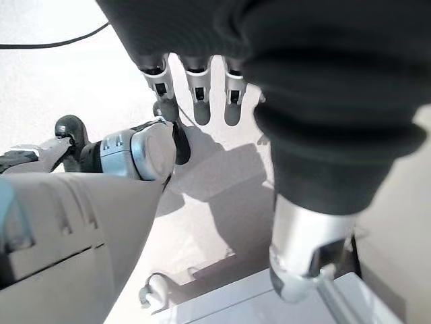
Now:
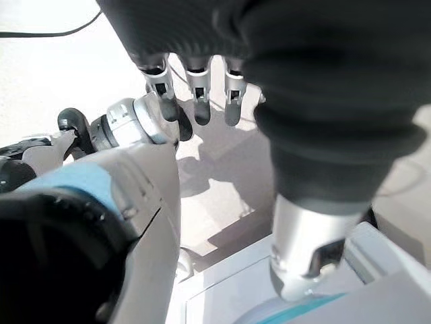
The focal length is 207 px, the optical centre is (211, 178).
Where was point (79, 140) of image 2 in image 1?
[73, 148]
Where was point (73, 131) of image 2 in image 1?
[68, 139]
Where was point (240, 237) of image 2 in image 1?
[223, 270]
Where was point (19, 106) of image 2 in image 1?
[16, 104]
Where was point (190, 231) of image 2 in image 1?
[173, 256]
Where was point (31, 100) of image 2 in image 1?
[31, 101]
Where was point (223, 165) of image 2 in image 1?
[217, 192]
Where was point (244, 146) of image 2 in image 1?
[240, 177]
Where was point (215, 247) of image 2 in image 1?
[196, 277]
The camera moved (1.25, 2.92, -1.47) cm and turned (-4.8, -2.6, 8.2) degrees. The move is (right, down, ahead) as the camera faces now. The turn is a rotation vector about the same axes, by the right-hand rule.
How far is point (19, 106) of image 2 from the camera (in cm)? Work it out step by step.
Match in image 1: (16, 104)
Lens distortion: too large to triangulate
Estimated depth ≈ 60.0 cm
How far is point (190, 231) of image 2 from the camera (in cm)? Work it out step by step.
Match in image 1: (173, 256)
Lens distortion: small
With the camera's turn undone = (173, 256) rotated by (4.8, 2.6, -8.2) degrees = (193, 240)
Shift in y = 240 - 231 = 9 px, too small to triangulate
Estimated depth ≈ 79.0 cm
